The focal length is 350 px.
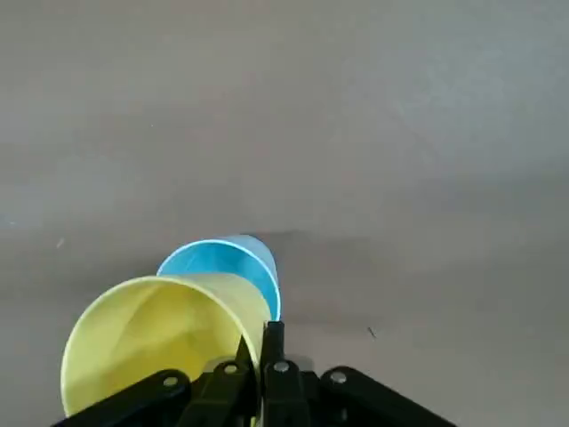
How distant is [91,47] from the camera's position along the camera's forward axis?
275 millimetres

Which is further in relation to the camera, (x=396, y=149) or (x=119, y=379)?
(x=396, y=149)

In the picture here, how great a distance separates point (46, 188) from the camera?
11.42 inches

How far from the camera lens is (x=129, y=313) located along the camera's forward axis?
161 millimetres

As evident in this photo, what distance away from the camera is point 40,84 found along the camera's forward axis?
28.1 cm

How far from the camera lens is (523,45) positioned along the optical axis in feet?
0.832

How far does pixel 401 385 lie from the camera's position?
0.287m

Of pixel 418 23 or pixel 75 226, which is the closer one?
pixel 418 23

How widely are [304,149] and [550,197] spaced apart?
19.4 centimetres

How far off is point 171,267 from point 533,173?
0.276m

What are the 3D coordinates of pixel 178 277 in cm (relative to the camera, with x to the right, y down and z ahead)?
(-4.2, 2.4, 13.3)

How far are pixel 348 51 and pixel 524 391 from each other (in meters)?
0.309

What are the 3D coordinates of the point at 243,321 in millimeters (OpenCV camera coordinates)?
(-16, 40, 128)

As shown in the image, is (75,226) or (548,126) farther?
(75,226)

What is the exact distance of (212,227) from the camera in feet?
0.930

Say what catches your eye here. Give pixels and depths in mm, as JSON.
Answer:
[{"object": "little tilted", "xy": [150, 343], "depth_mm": 171}]

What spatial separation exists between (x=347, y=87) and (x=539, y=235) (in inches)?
7.45

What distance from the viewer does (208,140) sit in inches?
10.89
